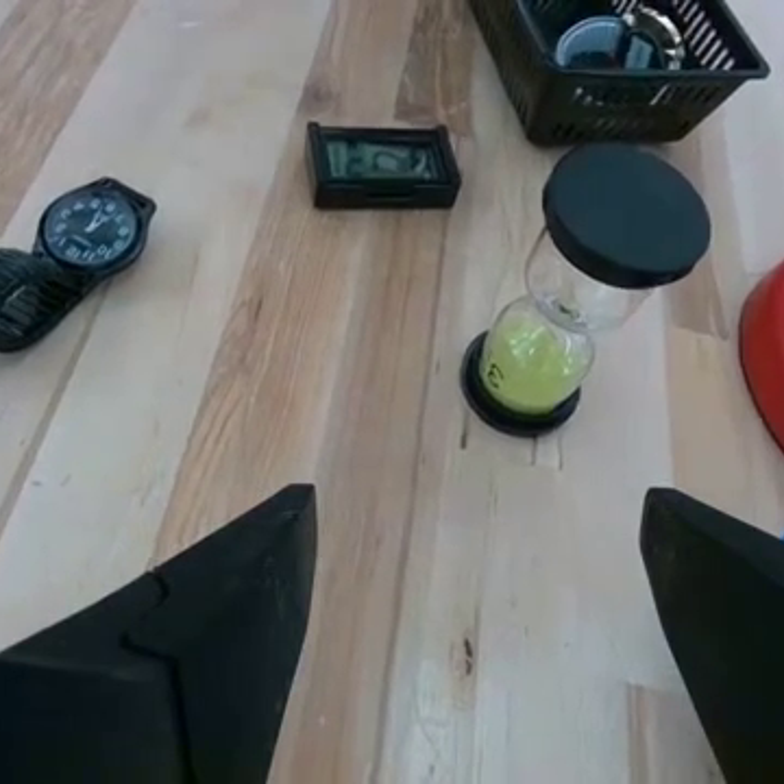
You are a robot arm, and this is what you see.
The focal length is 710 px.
Prompt: Suppose two grippers wait at opposite side edges of the image. Which one, right or left, has the shorter reach to the black wristwatch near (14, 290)?
Response: Left

Prompt: Relative to the black wristwatch, does the gripper go away from or toward it when sliding slightly right in the camera's view?
Response: Away from

